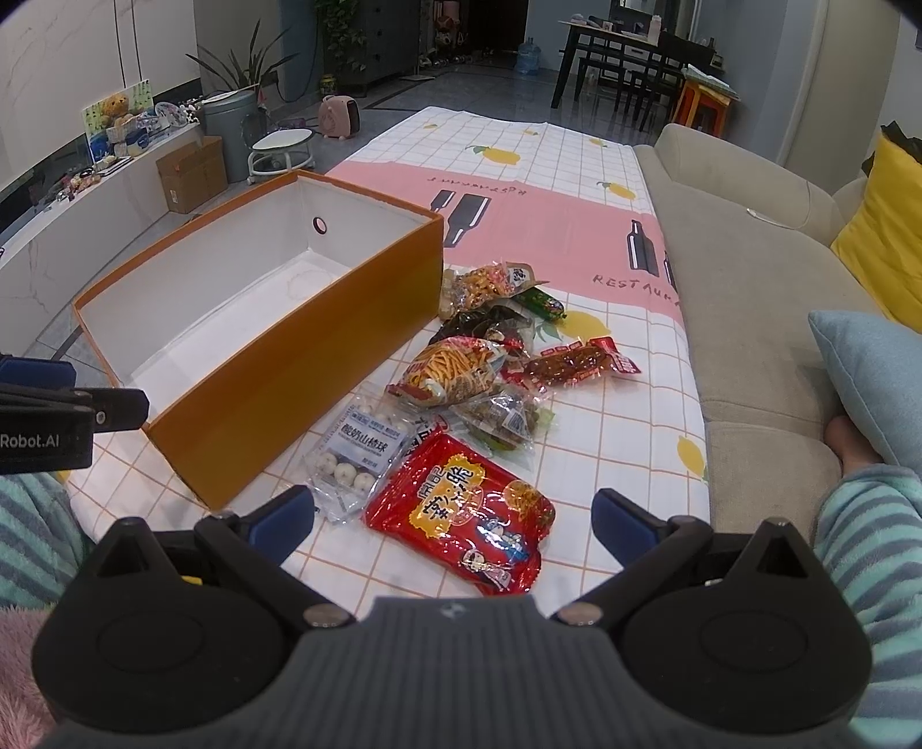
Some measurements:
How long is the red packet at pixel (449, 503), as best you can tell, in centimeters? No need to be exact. Maybe 12cm.
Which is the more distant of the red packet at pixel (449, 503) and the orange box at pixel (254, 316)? Probably the orange box.
